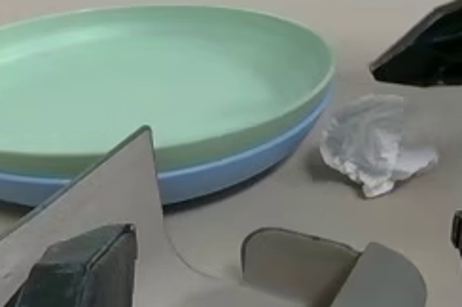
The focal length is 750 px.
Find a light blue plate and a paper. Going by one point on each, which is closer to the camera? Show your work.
Light blue plate: pixel (197, 180), depth ≈ 26.6 cm
Paper: pixel (366, 146), depth ≈ 29.6 cm
Compare the depths: 26.6 < 29.6
Answer: light blue plate
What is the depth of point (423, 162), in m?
0.291
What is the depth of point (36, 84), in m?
0.362
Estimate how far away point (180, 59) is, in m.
0.385
